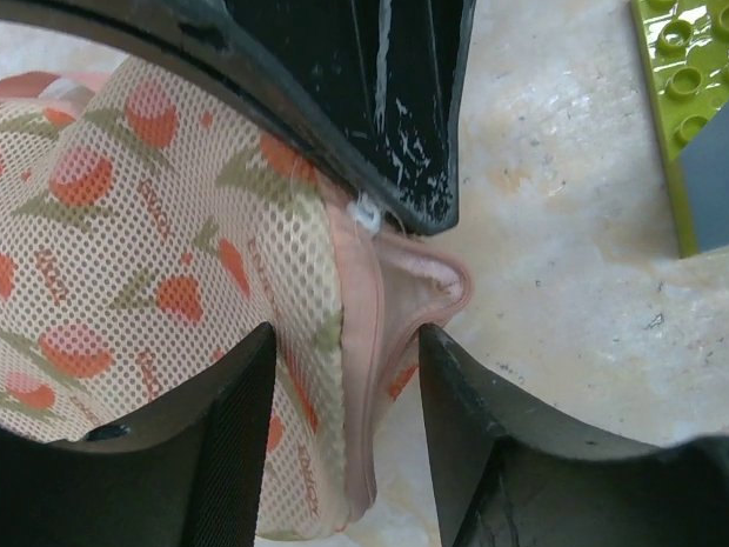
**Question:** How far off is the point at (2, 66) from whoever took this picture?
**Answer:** Approximately 29.8 cm.

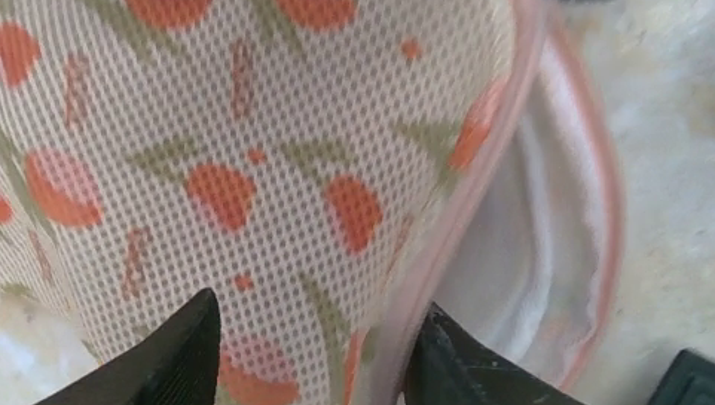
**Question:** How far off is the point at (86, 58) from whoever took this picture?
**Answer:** Approximately 18.4 cm.

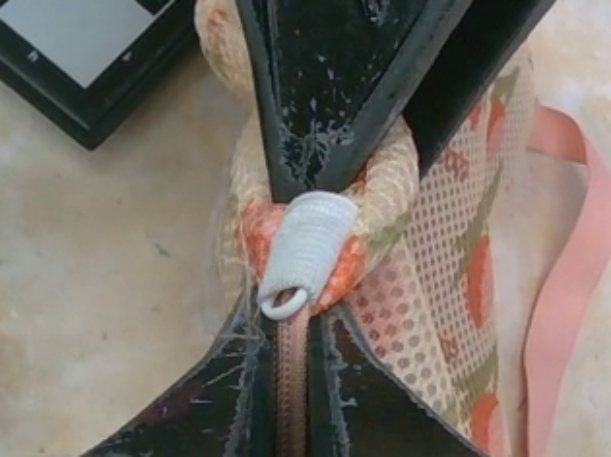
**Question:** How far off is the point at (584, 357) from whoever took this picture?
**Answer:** Approximately 32.9 cm.

